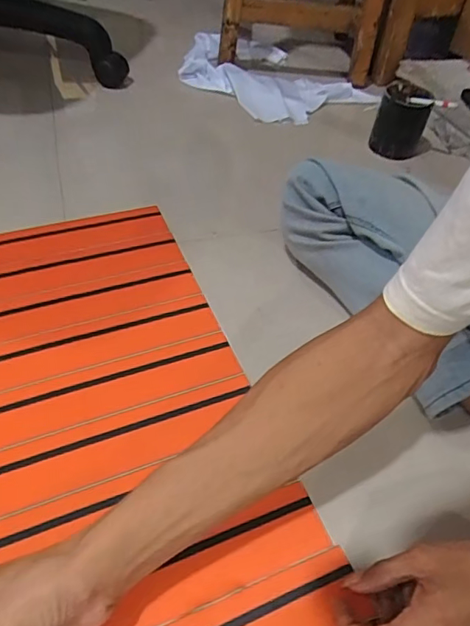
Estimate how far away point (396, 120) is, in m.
0.79
